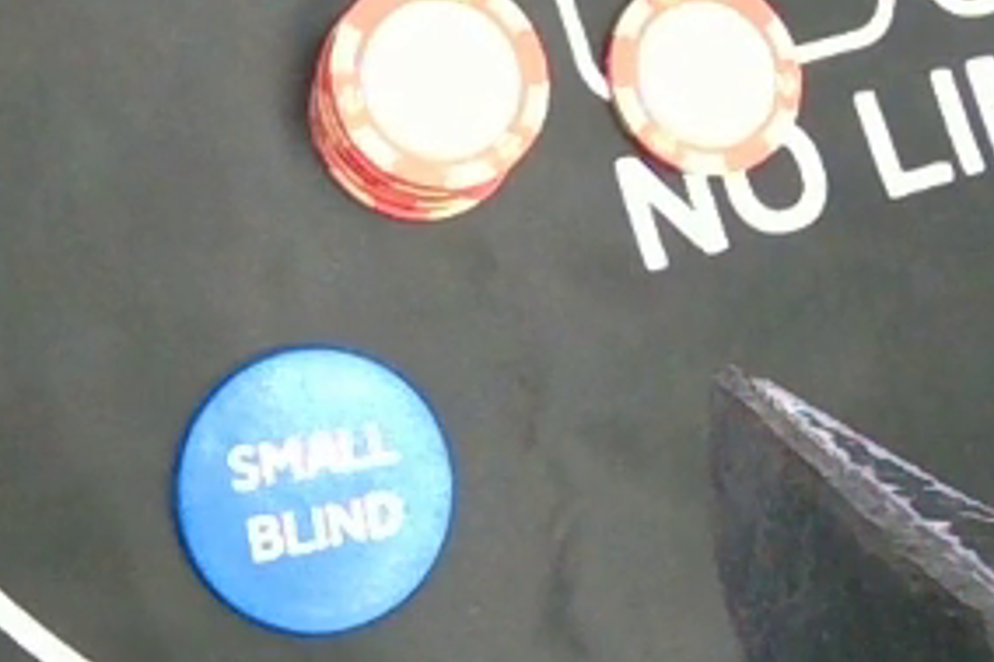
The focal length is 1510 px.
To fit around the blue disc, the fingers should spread 5 cm.
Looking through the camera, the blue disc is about 26 cm away.
